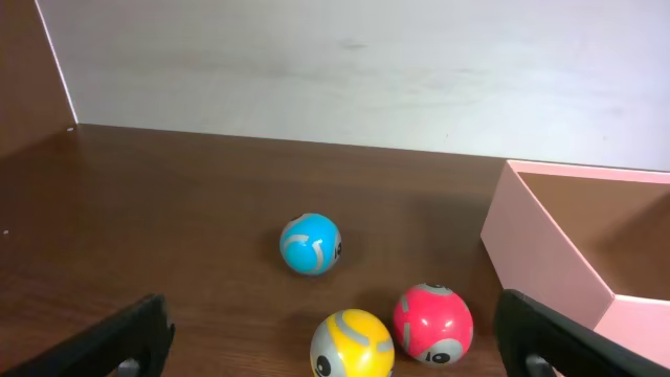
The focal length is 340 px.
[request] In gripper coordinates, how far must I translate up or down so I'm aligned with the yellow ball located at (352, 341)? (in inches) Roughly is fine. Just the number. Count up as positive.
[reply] -5
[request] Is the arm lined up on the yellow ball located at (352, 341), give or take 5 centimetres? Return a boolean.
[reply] false
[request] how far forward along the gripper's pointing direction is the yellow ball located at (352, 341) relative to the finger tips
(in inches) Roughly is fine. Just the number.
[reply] 3
